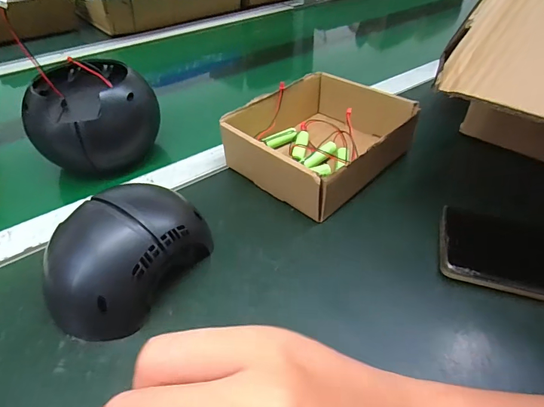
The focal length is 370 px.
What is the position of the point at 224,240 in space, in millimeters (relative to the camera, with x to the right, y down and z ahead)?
(-42, 32, 327)

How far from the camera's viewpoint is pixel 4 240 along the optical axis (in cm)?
33.3

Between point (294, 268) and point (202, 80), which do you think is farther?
point (202, 80)

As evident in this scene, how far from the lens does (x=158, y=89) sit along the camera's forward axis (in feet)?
2.742

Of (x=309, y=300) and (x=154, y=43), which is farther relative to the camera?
(x=154, y=43)

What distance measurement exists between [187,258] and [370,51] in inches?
42.37

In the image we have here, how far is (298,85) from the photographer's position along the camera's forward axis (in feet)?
1.437

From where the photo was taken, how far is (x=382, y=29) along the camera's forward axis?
3.655 feet

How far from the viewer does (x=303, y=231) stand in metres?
0.331

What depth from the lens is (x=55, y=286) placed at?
26.1cm

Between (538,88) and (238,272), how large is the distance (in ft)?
0.839

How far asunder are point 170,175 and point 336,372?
12.60 inches

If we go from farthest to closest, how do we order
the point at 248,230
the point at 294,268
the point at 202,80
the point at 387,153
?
the point at 202,80
the point at 387,153
the point at 248,230
the point at 294,268

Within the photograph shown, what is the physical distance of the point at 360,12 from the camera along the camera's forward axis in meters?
0.911

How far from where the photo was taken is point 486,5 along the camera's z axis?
29.7cm

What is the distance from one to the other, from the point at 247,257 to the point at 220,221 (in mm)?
50

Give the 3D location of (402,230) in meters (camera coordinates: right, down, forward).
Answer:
(0.118, 0.024, 0.334)

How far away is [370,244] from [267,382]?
242 millimetres

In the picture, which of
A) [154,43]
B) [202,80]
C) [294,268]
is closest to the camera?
[294,268]

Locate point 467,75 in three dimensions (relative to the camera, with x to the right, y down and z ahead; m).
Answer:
(0.144, -0.095, 0.275)

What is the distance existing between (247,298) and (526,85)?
25.2 centimetres

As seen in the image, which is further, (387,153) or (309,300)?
(387,153)

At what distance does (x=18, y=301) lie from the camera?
288mm
